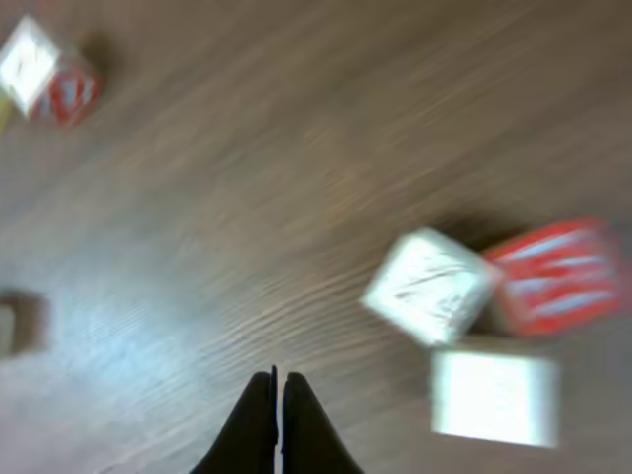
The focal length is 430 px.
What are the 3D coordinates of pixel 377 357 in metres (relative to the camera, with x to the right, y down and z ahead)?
(0.025, 0.051, 0.183)

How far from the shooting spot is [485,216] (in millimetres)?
176

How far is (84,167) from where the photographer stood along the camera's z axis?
0.712ft

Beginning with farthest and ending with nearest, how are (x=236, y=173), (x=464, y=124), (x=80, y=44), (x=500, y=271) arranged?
(x=80, y=44), (x=236, y=173), (x=464, y=124), (x=500, y=271)

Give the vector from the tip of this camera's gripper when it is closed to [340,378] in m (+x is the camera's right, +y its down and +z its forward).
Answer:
(0.019, 0.026, 0.091)

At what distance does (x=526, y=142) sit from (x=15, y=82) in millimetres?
232

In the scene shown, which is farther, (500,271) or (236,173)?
(236,173)

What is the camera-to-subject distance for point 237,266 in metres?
0.197

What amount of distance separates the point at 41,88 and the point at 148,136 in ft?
0.173

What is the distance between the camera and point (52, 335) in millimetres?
218

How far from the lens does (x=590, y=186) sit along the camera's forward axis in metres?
0.169

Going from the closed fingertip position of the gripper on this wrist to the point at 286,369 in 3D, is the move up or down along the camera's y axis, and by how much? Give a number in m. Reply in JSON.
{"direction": "down", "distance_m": 0.025}

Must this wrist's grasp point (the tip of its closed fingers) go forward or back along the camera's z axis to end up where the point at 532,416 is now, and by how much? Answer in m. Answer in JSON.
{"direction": "forward", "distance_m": 0.048}

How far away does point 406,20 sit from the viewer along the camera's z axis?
0.605 feet

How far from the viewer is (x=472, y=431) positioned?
0.146 m

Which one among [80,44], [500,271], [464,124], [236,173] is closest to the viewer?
[500,271]

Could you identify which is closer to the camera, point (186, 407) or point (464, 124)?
point (464, 124)

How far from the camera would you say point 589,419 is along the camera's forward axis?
166mm

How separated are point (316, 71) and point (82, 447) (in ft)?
0.729

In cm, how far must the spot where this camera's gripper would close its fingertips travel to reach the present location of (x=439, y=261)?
7.9

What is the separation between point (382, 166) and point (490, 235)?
5.1 centimetres

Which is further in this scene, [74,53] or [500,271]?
[74,53]

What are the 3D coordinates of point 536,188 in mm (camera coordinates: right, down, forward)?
(85, -19, 172)

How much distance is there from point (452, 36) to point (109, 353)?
0.218 metres

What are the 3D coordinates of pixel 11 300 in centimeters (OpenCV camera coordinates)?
(-17.2, 3.6, 22.5)

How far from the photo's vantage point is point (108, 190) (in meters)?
0.213

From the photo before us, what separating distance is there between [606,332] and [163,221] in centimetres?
19.1
